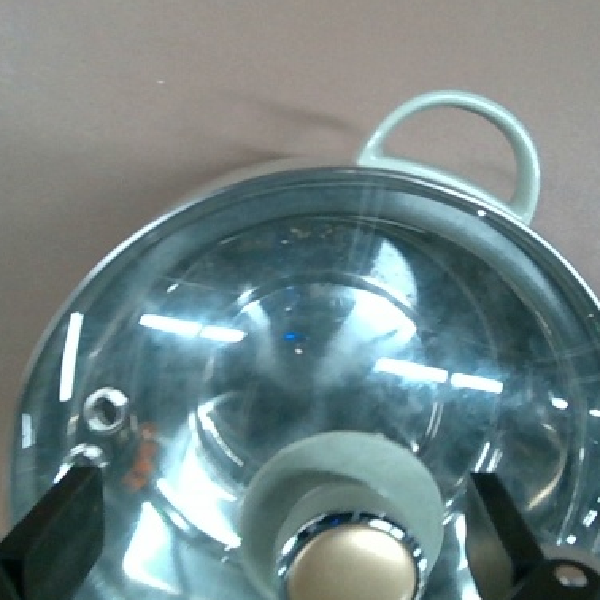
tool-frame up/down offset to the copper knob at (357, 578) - Down by 2.5 cm.
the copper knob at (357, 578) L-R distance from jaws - Right by 2.0 cm.
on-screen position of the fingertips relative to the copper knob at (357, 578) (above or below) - Above.
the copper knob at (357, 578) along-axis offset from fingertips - 0.7 cm.
